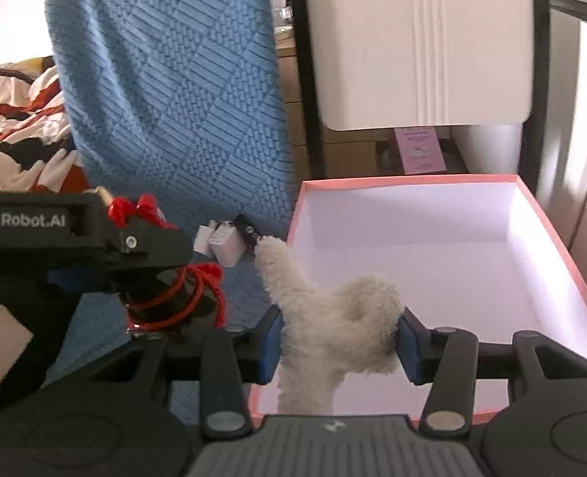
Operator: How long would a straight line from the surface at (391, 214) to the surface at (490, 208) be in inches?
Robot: 5.3
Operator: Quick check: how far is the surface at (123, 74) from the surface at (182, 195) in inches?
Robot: 7.8
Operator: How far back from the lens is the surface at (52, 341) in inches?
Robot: 17.7
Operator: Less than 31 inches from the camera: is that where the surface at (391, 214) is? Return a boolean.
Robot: true
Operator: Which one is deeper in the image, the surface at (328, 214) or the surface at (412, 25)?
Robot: surface at (328, 214)
